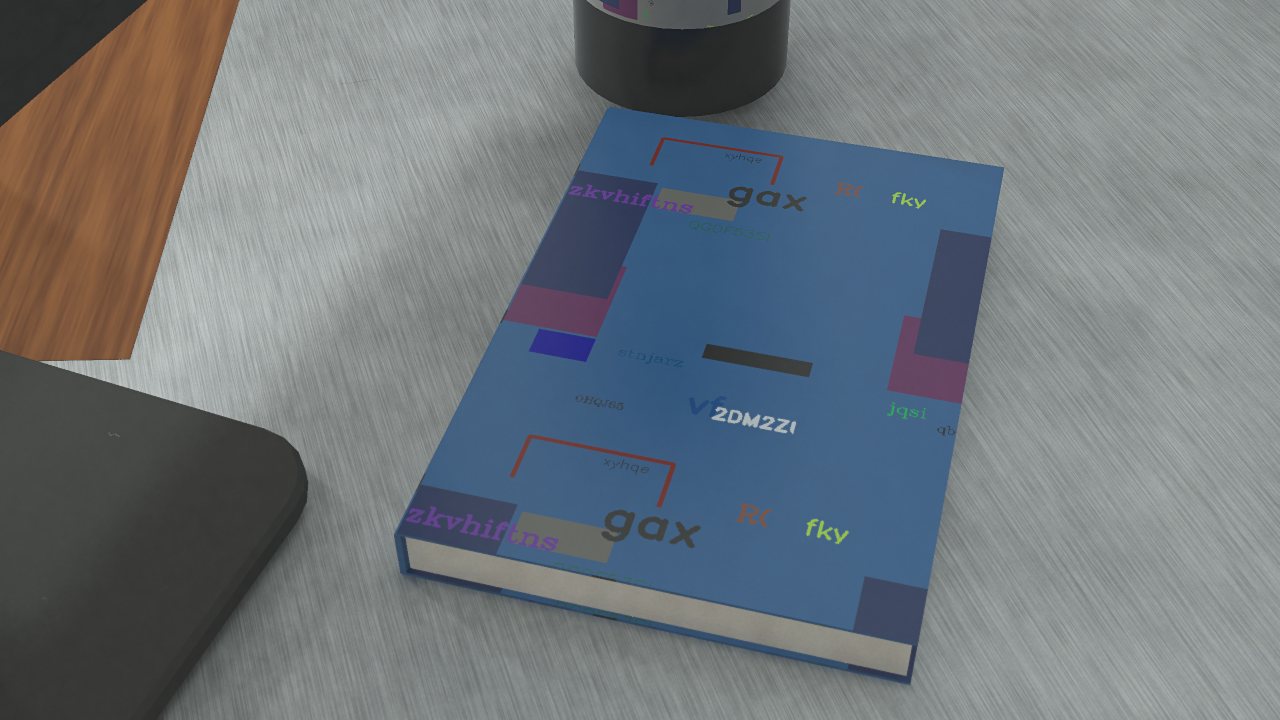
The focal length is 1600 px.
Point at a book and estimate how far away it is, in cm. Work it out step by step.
Position in the image: (723, 394)
Edge pixels: (493, 338), (957, 426)
Size in pixels = √((957 - 493)² + (426 - 338)²) = 472 px
Physical size ≈ 14.8 cm
Distance from the camera = focal length · physical size / size in pixels = 1600 · 14.8 / 472 = 50.2 cm
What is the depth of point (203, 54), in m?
0.67
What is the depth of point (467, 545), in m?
0.45
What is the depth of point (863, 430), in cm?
48.1
